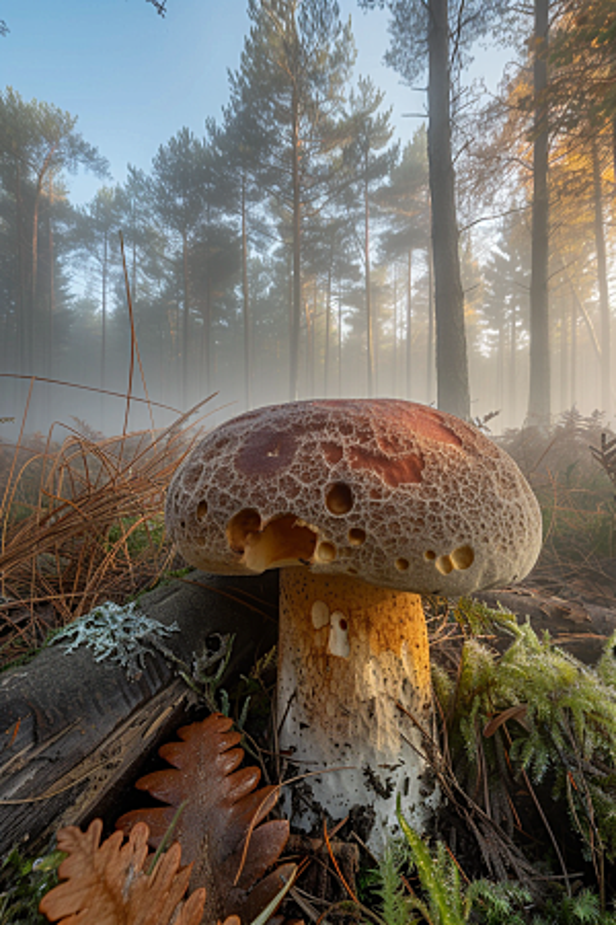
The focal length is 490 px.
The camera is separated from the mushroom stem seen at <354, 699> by 18.4 centimeters.
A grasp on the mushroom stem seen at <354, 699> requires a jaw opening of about 5.9 centimeters.
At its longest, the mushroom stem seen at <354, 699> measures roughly 10.6 centimeters.
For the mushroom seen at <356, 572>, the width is 15.5 centimeters.
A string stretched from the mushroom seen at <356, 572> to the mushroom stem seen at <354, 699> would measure 6.1 centimeters.
